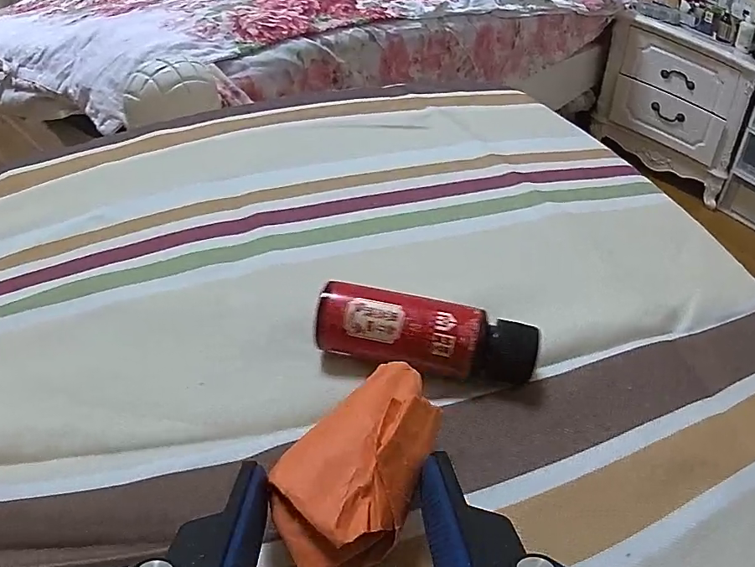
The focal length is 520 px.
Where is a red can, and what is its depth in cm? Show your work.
Location: (366, 323)
Opposite edges: (317, 313), (536, 356)
Apparent size = sqrt((536 - 317)^2 + (356 - 313)^2) = 223 px
Actual size ≈ 7.0 cm
Depth = focal length * actual size / apparent size = 520 * 7.0 / 223 = 16.3 cm
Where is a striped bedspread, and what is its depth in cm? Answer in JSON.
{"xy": [40, 371], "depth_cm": 17.1}
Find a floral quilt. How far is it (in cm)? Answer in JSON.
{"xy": [483, 5], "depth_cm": 77.0}
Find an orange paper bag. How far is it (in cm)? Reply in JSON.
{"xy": [343, 486], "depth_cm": 11.0}
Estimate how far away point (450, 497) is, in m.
0.098
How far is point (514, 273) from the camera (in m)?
0.203
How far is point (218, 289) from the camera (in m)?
0.198
